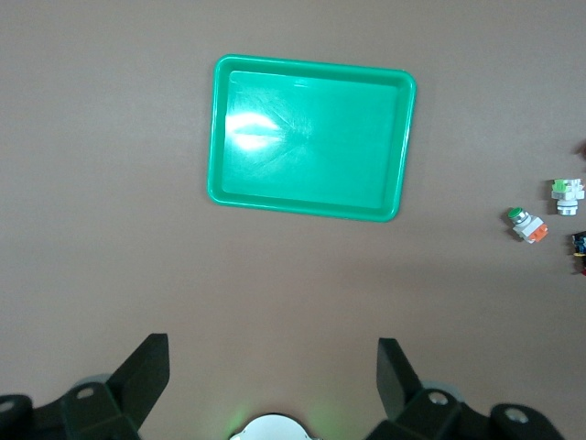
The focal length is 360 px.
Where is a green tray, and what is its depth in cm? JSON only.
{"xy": [311, 137], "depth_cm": 62.7}
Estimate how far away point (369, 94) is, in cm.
61.0
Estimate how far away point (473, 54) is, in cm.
59.3
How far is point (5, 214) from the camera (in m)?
0.67
